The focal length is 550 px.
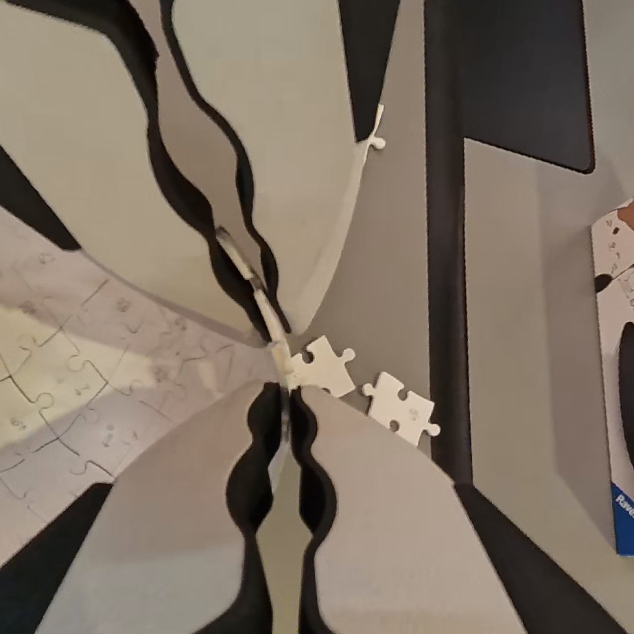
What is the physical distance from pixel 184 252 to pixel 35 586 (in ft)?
0.241

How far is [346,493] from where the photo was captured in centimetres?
8.9

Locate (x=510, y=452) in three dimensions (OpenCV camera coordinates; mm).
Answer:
(98, 70, 276)

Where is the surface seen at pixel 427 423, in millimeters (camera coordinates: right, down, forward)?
(53, 53, 262)

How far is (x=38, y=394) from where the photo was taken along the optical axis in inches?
7.58

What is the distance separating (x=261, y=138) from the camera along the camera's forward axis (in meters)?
0.112

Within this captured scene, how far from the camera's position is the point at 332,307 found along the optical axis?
0.270m

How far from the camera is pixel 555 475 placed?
28.1 cm

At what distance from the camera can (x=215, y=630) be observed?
0.062 meters

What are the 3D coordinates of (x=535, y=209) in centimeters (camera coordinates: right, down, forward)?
(12.4, -5.6, 34.3)

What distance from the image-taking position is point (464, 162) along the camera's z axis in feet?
1.102

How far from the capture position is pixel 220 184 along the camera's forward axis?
0.273 m

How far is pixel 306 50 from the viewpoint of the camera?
105 mm
